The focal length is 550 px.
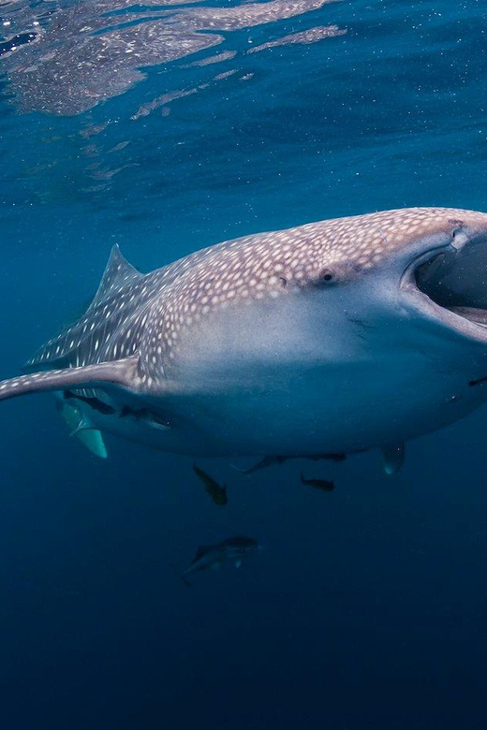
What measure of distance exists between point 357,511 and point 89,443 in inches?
194

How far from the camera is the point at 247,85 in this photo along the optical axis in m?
13.5

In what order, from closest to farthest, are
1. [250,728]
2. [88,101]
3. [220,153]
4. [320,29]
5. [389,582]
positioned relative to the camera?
[250,728], [389,582], [320,29], [88,101], [220,153]

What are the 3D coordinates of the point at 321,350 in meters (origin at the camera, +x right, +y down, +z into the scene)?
(0.37, -0.07, 2.61)

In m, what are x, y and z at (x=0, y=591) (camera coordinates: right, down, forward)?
(-4.57, 4.27, 10.30)

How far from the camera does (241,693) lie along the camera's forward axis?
269 inches

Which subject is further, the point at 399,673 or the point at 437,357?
the point at 399,673

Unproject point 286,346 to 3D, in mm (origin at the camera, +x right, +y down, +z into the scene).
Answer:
(211, -91, 2719)

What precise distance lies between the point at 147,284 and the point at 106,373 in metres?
1.60

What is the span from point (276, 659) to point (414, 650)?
1788 millimetres

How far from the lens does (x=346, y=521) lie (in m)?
9.59

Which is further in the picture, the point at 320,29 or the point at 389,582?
the point at 320,29

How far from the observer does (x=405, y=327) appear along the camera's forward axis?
225 cm

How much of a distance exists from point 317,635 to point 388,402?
18.9ft

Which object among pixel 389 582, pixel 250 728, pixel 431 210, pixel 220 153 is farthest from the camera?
pixel 220 153

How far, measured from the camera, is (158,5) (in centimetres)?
938

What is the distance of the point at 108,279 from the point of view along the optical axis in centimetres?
713

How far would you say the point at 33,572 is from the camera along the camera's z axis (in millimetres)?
10461

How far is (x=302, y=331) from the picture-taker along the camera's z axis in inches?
103

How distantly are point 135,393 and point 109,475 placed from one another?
9456mm

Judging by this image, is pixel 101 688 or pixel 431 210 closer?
pixel 431 210

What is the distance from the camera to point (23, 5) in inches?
340

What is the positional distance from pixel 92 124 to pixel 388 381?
15126 millimetres
